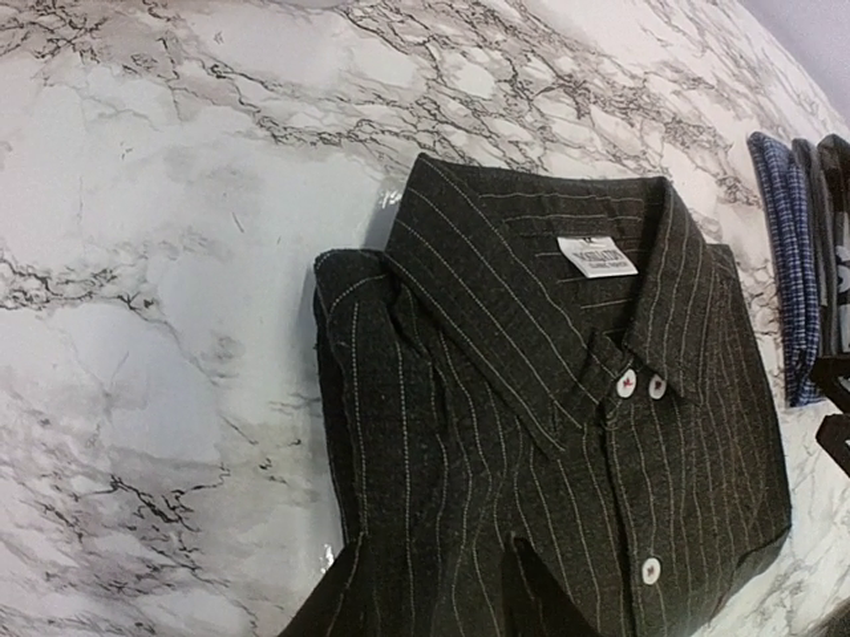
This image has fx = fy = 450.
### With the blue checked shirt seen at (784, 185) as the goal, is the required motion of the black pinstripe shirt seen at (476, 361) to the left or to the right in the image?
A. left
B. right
B. right

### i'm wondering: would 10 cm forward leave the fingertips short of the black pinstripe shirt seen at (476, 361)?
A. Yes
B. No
B. No

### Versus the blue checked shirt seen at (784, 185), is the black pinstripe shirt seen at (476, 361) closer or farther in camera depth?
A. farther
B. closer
B. closer

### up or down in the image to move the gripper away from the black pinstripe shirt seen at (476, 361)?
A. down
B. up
A. down

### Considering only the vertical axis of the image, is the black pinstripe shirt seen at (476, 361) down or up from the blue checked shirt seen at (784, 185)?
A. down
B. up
A. down

